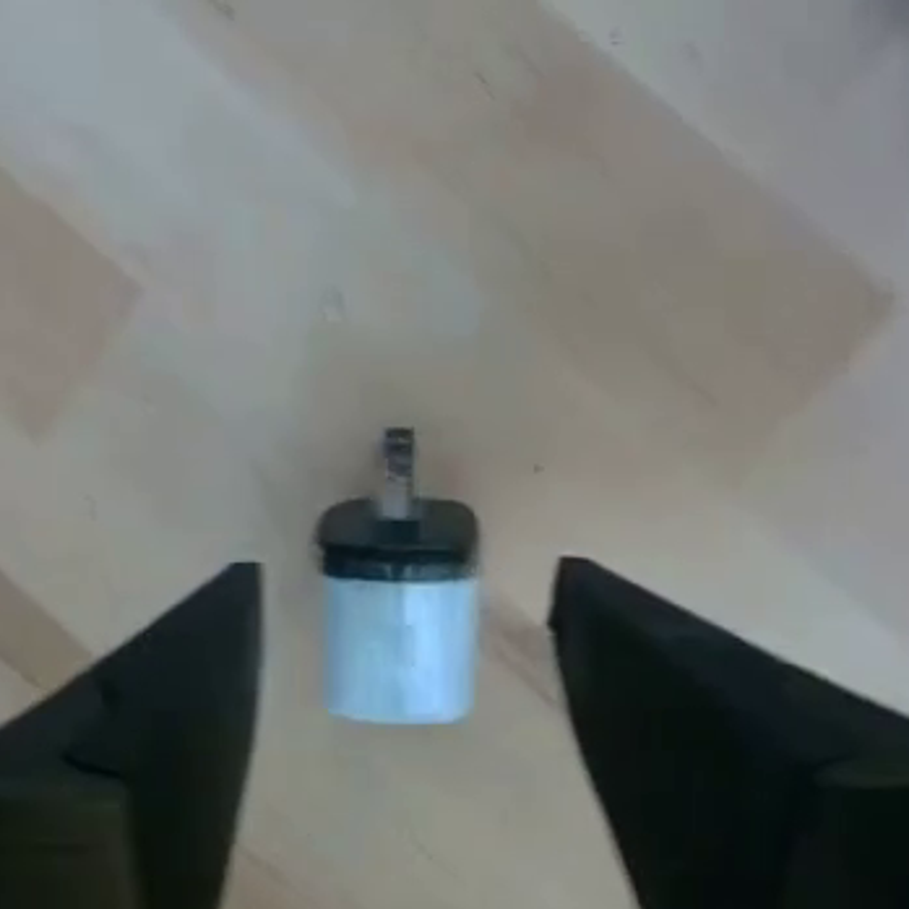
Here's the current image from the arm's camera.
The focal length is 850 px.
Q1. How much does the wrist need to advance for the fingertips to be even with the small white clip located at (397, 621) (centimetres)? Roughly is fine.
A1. 3

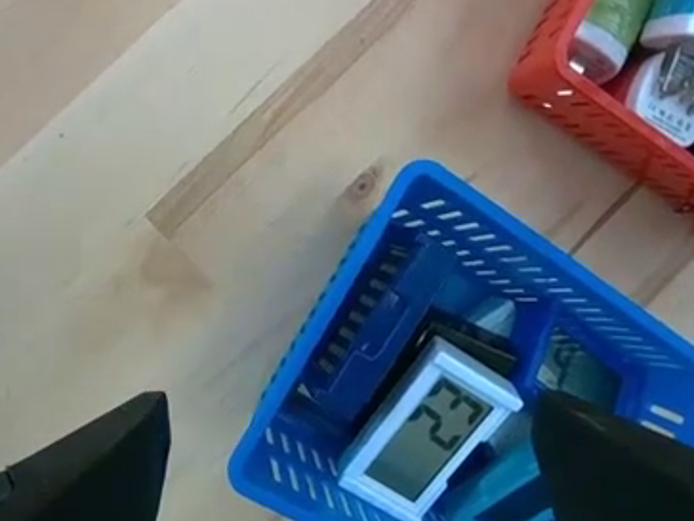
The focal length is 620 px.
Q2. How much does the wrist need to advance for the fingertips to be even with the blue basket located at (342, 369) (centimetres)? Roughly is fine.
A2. 8

